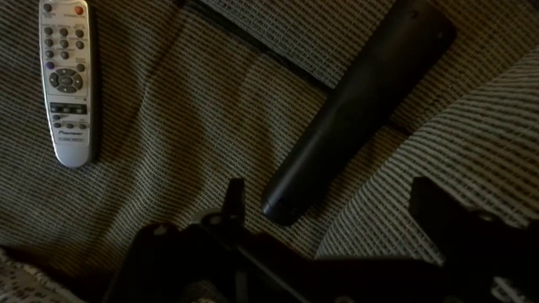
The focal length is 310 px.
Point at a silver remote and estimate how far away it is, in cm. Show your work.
Pixel: (66, 43)
Endpoints: (43, 84), (96, 81)
Apparent size = sqrt((96 - 43)^2 + (84 - 81)^2) = 53 px
Physical size ≈ 5.0 cm
Distance from the camera = focal length * physical size / apparent size = 310 * 5.0 / 53 = 29.2 cm
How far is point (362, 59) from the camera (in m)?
0.280
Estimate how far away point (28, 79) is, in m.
0.319
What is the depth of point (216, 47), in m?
0.312
